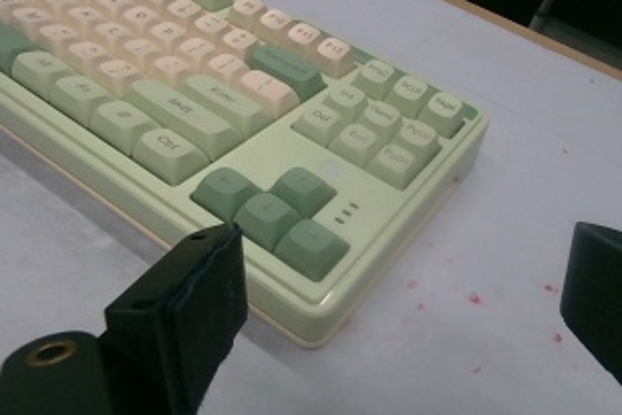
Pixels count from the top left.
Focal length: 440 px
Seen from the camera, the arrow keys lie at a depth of 5.8 inches.
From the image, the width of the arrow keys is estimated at 0.6 inches.
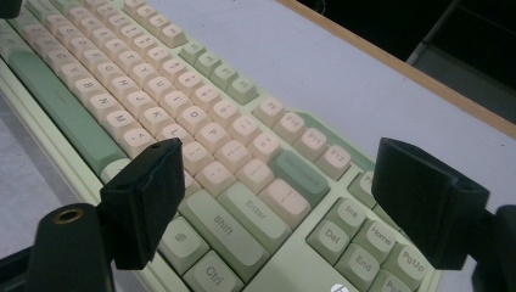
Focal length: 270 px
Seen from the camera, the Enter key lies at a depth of 5.5 inches.
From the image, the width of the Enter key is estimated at 0.6 inches.
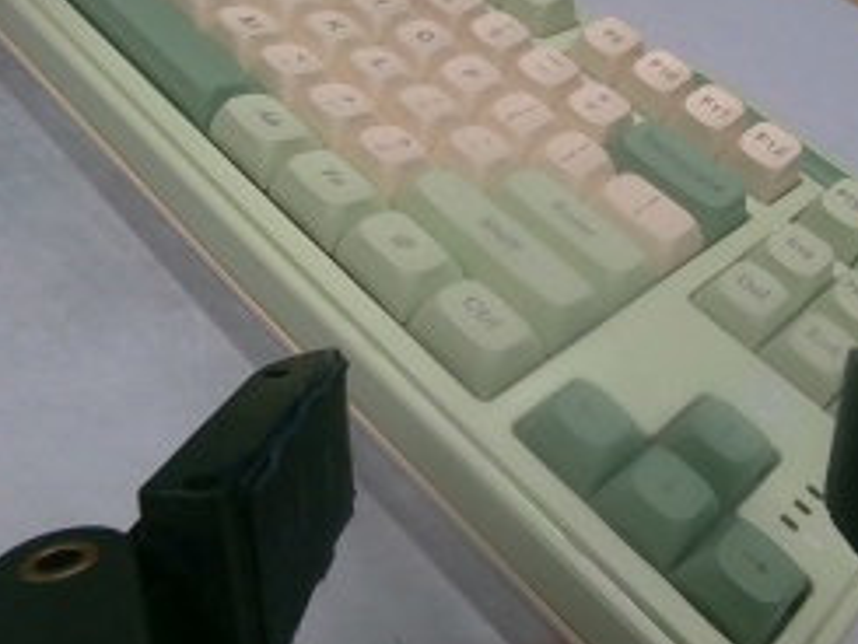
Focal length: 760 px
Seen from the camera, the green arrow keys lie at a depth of 5.3 inches.
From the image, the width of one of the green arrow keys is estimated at 0.7 inches.
